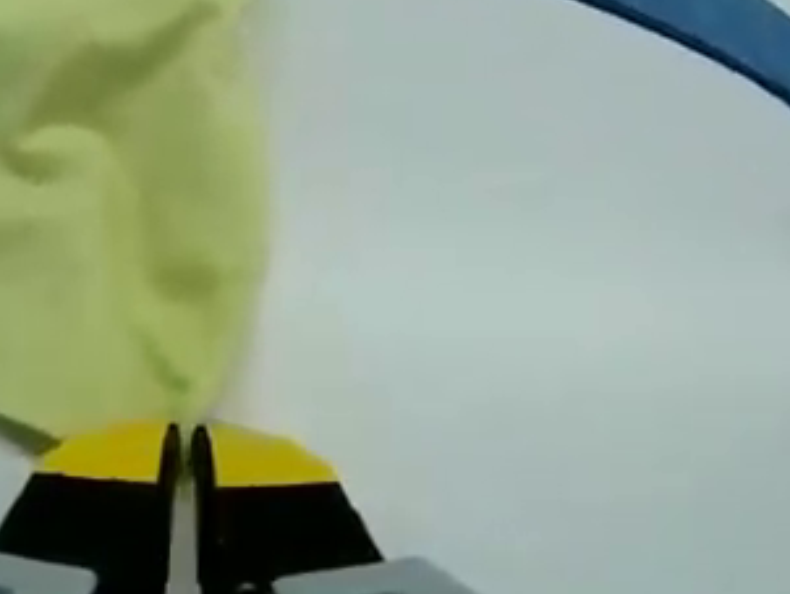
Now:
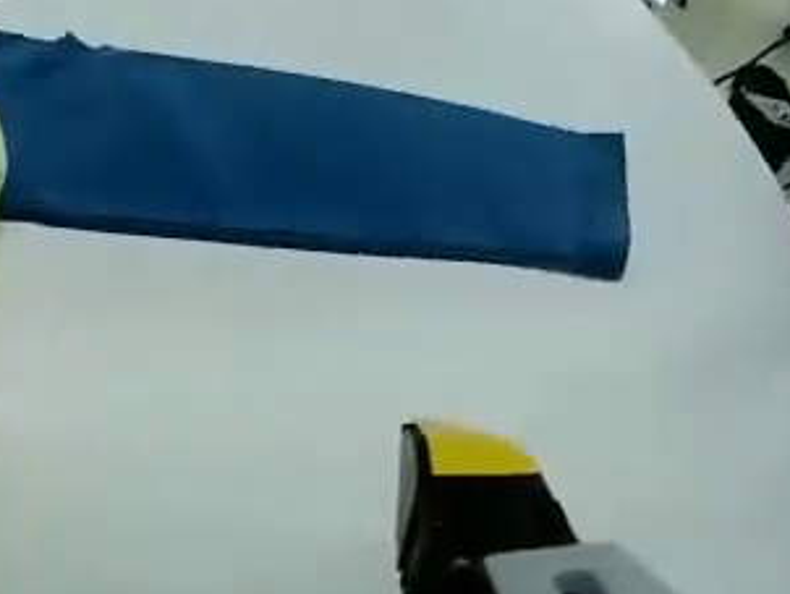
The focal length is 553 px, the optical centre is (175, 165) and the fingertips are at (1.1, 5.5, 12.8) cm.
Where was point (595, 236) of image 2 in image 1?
out of view
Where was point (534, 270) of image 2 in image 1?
[774, 97]
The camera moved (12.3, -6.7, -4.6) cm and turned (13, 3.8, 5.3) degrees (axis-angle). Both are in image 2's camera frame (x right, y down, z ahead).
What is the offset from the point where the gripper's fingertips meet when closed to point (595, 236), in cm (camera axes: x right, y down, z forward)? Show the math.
In image 1: out of view, so can't triangulate
Estimated depth ≈ 18.3 cm
Right of the camera ≈ 17.8 cm
Down from the camera ≈ 3.0 cm
Offset = (right, down, depth) − fingertips = (17.8, 3.0, 18.3) − (1.1, 5.5, 12.8) = (16.7, -2.5, 5.5) cm
Between the fingers? no
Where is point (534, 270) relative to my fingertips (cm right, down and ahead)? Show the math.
In image 1: (774, 97)
Lens distortion: too large to triangulate
Estimated depth ≈ 18.3 cm
Right of the camera ≈ 14.2 cm
Down from the camera ≈ 4.2 cm
Offset = (right, down, depth) − fingertips = (14.2, 4.2, 18.3) − (1.1, 5.5, 12.8) = (13.1, -1.3, 5.5) cm
Between the fingers? no
